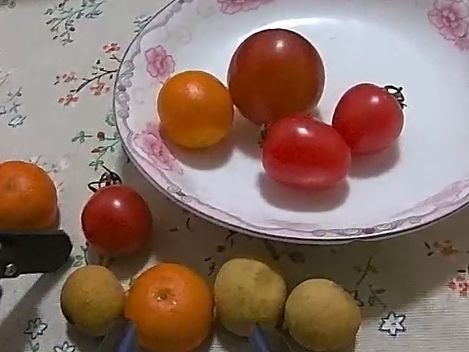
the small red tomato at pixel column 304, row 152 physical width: 3 cm
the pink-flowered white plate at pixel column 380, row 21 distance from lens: 26 cm
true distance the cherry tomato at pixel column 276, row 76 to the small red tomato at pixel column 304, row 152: 4 cm
